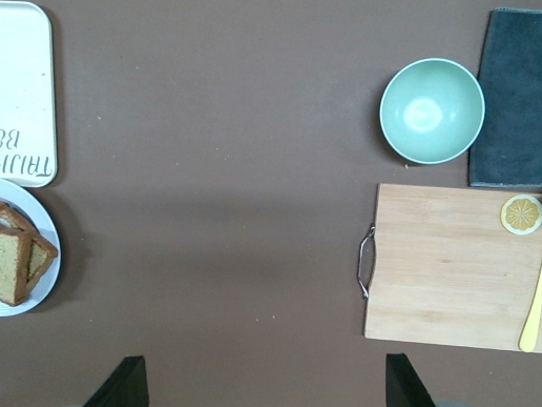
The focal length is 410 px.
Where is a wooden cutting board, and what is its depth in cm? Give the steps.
Position in the image: (454, 279)
Edge pixels: (480, 348), (493, 190)
Size in the image = sqrt((493 - 480)**2 + (348 - 190)**2) = 159 px
True size ~ 23.8 cm
Distance = focal length * true size / size in the image = 410 * 23.8 / 159 = 61.4 cm
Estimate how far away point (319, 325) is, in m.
0.63
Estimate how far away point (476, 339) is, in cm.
60.8
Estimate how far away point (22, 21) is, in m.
0.58
